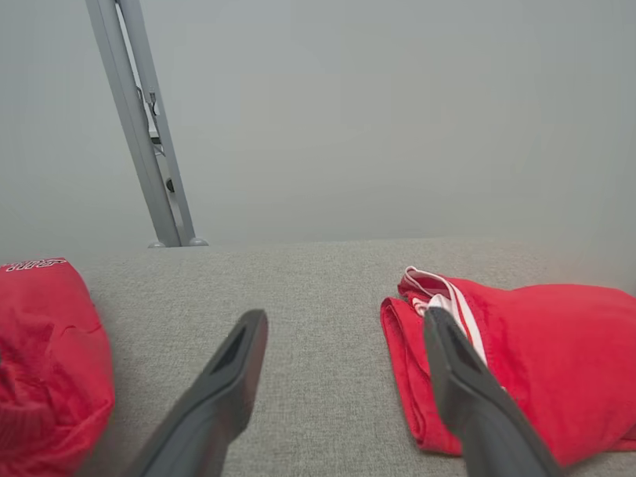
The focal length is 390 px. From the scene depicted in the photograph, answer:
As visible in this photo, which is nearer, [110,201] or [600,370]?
[600,370]

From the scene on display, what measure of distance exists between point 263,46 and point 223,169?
0.216 m

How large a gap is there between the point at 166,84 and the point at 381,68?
0.350 m

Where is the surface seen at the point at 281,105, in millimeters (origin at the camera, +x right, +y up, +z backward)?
(-60, 221, -657)

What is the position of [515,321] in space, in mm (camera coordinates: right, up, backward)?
(129, -54, -245)

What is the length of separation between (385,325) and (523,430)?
0.712 ft

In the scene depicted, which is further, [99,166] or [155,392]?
[99,166]

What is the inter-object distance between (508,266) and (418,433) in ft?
0.749

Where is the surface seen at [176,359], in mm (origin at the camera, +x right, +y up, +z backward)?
(-92, -80, -255)

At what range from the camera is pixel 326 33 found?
607 mm

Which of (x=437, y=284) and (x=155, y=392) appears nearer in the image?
(x=155, y=392)

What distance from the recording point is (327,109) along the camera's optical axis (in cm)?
65.5

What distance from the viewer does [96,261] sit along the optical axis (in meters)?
0.410

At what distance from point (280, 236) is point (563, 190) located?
53.7cm

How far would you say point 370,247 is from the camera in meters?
0.414

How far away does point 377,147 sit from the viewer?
26.69 inches

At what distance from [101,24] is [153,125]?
0.160m

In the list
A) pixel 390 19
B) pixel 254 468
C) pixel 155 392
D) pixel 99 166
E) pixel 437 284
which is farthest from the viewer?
pixel 99 166

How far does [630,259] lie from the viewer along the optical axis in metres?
0.744

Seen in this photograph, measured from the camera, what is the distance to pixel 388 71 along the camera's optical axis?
62.5cm

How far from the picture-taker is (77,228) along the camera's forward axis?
75.3cm

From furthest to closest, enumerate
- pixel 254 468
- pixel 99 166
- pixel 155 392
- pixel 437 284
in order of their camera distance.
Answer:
pixel 99 166
pixel 437 284
pixel 155 392
pixel 254 468

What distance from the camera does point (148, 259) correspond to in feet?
1.347
